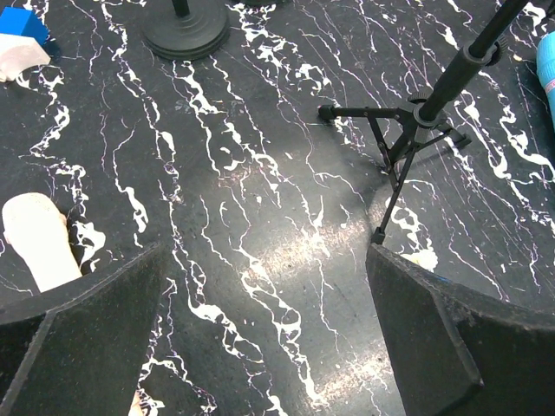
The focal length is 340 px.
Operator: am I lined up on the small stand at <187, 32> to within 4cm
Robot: No.
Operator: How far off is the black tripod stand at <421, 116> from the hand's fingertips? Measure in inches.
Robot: The fingertips are 7.9in from the black tripod stand at <421, 116>.
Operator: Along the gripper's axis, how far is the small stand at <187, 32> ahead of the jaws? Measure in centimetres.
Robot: Estimated 33.8cm.
